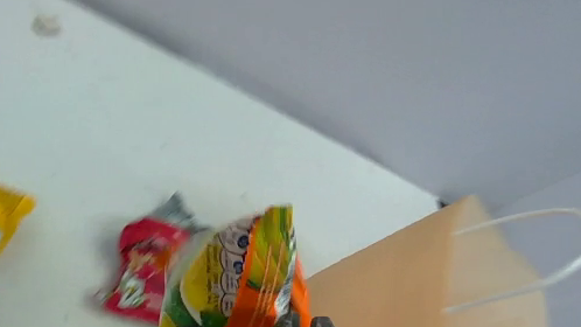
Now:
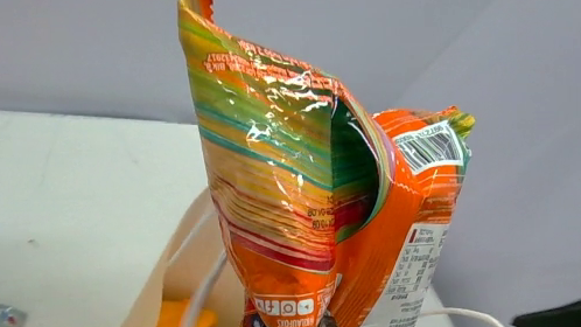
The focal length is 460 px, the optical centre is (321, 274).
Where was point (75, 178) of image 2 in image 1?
[283, 161]
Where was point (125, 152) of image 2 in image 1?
[318, 157]
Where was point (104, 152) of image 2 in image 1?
[305, 151]
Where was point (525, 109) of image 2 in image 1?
out of view
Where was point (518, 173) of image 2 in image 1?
out of view
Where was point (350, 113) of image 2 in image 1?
moved
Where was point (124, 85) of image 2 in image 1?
[339, 107]
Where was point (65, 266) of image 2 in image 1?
hidden
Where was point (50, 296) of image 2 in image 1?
hidden
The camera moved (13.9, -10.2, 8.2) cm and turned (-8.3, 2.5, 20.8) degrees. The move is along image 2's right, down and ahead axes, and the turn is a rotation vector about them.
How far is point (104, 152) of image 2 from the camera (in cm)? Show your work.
In image 1: (305, 151)
Lens distortion: small
Without the rotation = (305, 151) rotated by (8.3, -2.5, -20.8) degrees = (227, 95)
Shift in x = 227 - 104 = 123 px
Pixels from centre = 227 - 321 = -94 px
Depth = (focal length × move right - pixels from centre × move ahead) / shift = (460 × 13.9 - (-94) × 8.2) / 123 = (6394 - (-770.8)) / 123 = 7164.8 / 123 = 58.3 cm
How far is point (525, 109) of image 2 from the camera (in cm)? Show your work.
In image 1: out of view, so can't triangulate
Estimated depth ≈ 72.0 cm
